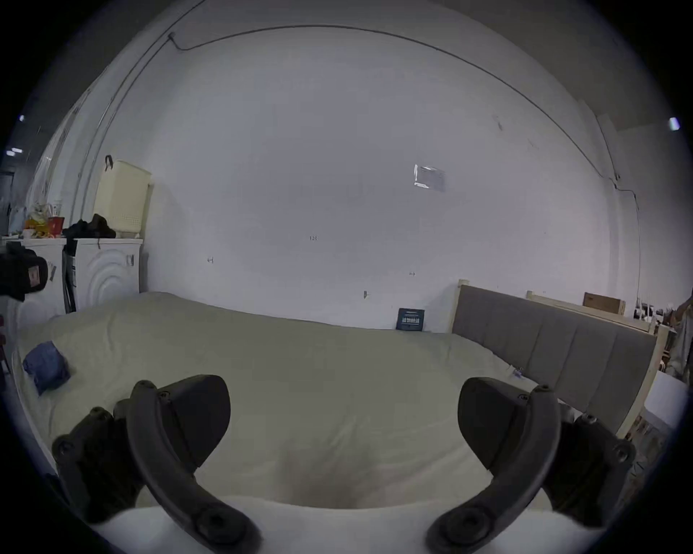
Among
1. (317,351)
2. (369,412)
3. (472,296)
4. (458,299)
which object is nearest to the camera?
(369,412)

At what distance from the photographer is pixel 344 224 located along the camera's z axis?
3.779 ft

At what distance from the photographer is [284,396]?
453 millimetres

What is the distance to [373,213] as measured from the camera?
1157 millimetres

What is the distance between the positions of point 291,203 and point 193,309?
0.827 metres

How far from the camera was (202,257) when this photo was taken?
3.616 feet

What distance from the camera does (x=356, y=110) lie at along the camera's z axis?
107.8 cm

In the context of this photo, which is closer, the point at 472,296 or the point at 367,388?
the point at 367,388

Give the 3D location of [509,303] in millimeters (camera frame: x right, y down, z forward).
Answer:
(722, 117, 717)

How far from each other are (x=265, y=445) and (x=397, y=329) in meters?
1.050

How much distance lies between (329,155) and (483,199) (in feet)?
3.627

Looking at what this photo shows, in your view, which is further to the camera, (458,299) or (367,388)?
(458,299)

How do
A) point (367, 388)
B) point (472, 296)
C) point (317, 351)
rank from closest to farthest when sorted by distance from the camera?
1. point (367, 388)
2. point (317, 351)
3. point (472, 296)

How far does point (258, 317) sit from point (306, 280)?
0.344 m

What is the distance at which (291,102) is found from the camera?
3.414ft

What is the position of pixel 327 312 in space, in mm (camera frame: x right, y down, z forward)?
(-109, 208, 1186)

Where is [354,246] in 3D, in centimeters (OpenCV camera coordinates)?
(4.4, -17.9, 116.6)

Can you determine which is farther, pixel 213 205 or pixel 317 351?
pixel 213 205

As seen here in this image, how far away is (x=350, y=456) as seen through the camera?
0.295 metres

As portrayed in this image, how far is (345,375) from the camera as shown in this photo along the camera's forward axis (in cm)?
60.5

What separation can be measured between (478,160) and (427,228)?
74.1cm

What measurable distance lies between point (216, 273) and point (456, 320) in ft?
4.972

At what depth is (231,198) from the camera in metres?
1.086
